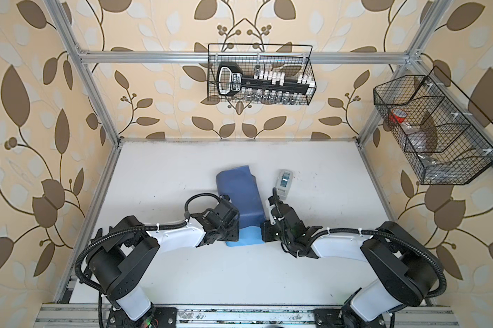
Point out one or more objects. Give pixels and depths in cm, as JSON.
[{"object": "aluminium base rail", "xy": [245, 323], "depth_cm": 76.4}]
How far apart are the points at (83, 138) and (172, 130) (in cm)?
38.5
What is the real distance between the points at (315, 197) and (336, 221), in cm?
11.8
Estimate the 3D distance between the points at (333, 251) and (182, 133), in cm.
86.4
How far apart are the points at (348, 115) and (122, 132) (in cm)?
105.2
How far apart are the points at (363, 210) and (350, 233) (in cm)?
49.5
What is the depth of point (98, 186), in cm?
112.7
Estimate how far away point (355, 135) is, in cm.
124.8
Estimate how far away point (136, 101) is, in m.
1.105
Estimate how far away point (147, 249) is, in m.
0.461
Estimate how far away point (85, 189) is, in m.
1.014
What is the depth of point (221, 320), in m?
0.764
